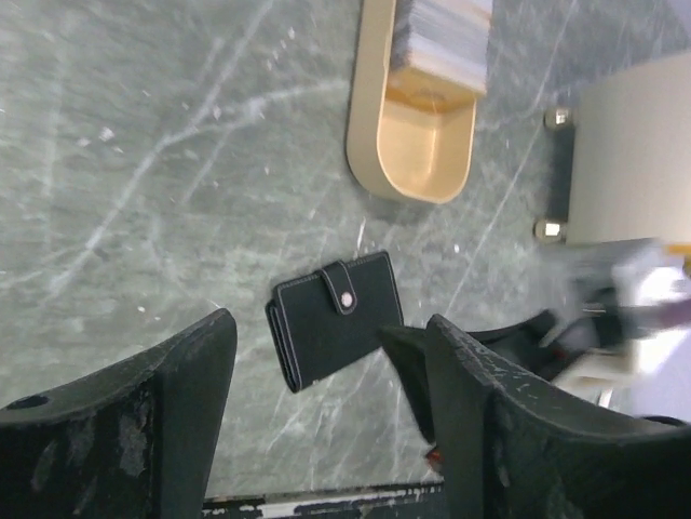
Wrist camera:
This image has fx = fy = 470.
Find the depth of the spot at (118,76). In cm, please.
Around 26.2 cm
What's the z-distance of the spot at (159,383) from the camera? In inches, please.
Around 3.5 in
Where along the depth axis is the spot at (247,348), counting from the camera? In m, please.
Around 0.323 m
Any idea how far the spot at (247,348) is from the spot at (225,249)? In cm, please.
Around 7.1 cm
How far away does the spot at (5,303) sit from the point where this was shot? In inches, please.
Around 9.4 in
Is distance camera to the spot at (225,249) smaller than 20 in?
Yes
